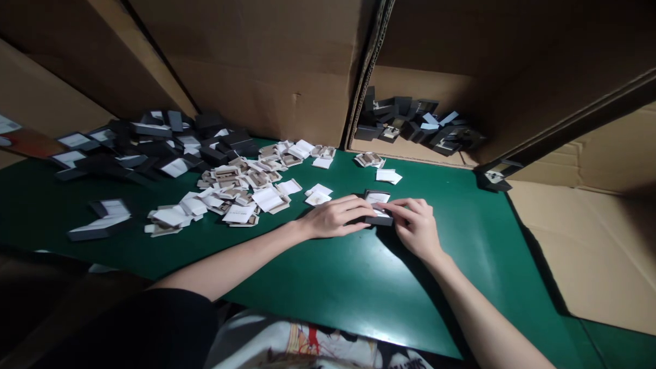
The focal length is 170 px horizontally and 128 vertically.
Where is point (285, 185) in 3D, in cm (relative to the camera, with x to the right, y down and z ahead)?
(-9.3, 0.2, 36.7)

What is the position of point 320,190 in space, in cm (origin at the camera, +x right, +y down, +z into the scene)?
(-1.6, 1.6, 36.2)

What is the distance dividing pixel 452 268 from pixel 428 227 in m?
0.078

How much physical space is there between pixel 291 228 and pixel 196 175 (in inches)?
11.68

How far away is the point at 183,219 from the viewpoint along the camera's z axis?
0.279 m

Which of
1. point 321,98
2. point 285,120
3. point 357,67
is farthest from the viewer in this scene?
point 285,120

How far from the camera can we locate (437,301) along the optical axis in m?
0.262

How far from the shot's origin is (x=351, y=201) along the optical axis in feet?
0.911

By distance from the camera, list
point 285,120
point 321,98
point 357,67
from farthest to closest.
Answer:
point 285,120 → point 321,98 → point 357,67

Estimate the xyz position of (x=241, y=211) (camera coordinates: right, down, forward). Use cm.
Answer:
(-15.2, 6.2, 29.8)

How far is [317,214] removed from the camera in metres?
0.281

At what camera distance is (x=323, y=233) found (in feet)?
0.901

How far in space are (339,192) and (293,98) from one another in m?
0.265

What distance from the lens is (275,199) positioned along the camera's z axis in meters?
0.325

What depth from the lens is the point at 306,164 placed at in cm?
41.0

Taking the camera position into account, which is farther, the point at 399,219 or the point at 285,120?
the point at 285,120

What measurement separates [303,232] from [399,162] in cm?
32.9

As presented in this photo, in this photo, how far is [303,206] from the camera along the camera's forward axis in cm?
34.7

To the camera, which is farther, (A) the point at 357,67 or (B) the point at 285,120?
(B) the point at 285,120

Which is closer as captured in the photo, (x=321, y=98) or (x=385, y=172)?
(x=321, y=98)

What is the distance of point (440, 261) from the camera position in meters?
0.253

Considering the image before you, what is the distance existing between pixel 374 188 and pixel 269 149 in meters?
0.277

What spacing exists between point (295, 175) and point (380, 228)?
228 mm
